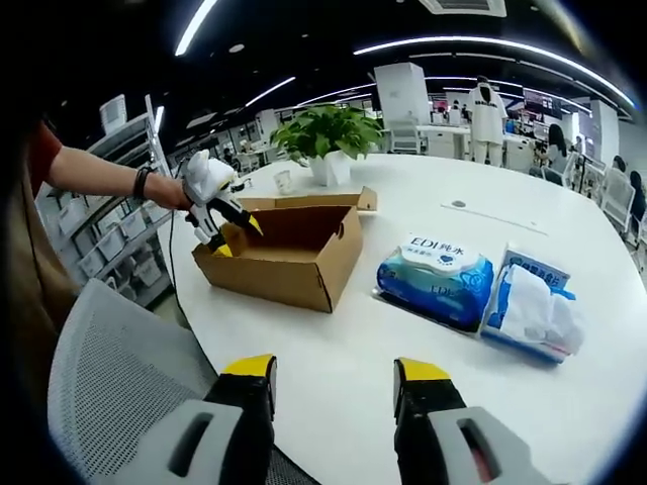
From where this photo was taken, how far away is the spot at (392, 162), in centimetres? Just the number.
92.8
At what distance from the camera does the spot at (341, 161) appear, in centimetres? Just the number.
70.5
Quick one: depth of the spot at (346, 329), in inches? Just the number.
10.3
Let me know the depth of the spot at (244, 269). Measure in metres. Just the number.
0.297
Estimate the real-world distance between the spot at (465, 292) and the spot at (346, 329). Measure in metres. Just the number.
0.152
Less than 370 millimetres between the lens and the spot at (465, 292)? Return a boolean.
True
